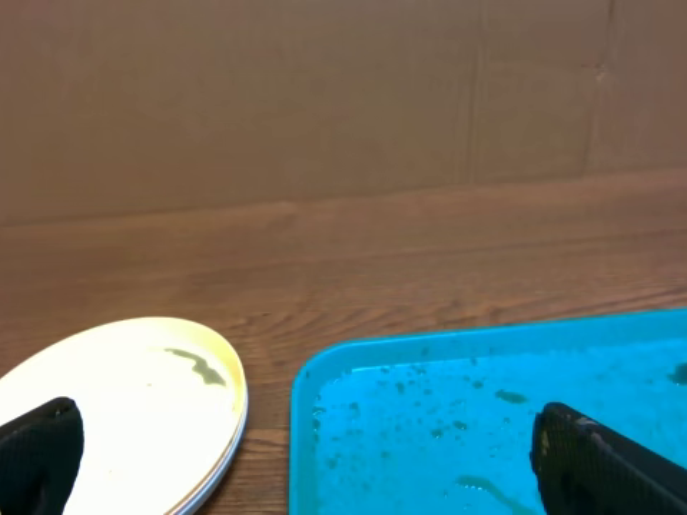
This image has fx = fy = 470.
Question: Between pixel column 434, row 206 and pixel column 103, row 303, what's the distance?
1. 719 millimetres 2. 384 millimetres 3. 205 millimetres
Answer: 2. 384 millimetres

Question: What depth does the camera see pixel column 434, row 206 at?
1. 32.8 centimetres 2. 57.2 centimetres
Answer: 2. 57.2 centimetres

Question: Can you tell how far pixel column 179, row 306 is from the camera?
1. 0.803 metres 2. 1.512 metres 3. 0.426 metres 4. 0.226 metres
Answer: 3. 0.426 metres

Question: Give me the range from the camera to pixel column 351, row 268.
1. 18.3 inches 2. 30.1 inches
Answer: 1. 18.3 inches

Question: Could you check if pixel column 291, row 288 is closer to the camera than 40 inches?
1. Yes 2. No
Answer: 1. Yes

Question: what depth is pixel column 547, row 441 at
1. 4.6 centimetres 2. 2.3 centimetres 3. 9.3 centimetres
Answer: 3. 9.3 centimetres

